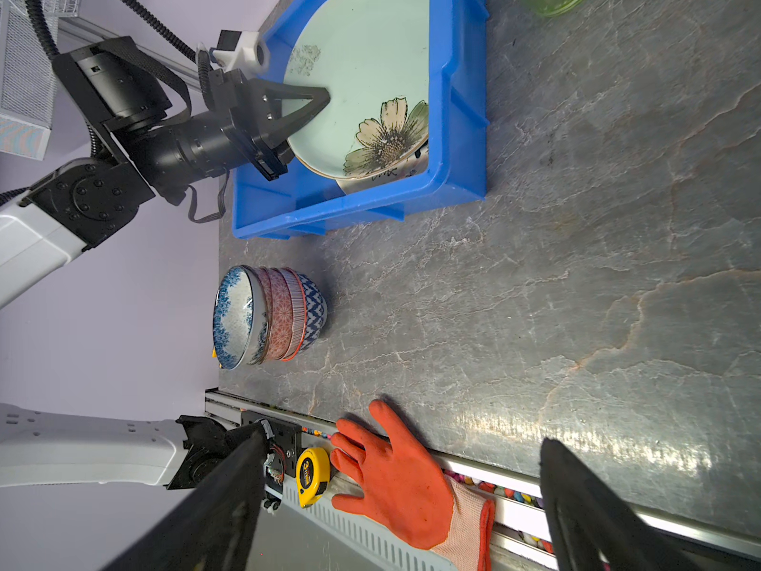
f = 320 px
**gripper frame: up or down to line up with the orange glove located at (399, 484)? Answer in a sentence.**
For pointing at the orange glove located at (399, 484), the required vertical shift in the end effector's frame is down.

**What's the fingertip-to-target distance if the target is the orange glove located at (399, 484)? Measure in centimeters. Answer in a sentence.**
The straight-line distance between the gripper tips and the orange glove located at (399, 484) is 29.5 centimeters.

